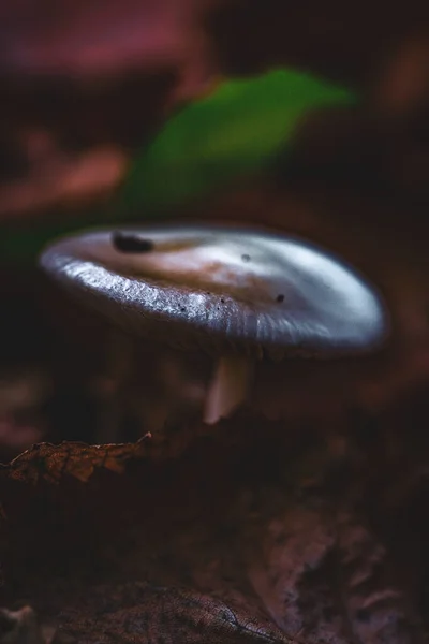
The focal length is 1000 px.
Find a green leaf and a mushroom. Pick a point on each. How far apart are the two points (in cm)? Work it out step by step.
Green leaf: pixel (224, 136), depth: about 18.7 cm
Mushroom: pixel (221, 296), depth: about 12.4 cm
Gap across the image: about 3.2 cm
Depth gap = 18.7 - 12.4 = 6.3 cm
Distance = sqrt(gap across the image^2 + depth gap^2) = sqrt(3.2^2 + 6.3^2) = 7.1 cm
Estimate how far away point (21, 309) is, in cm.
19.3
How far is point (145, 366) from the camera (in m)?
0.184
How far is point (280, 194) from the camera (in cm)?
22.2
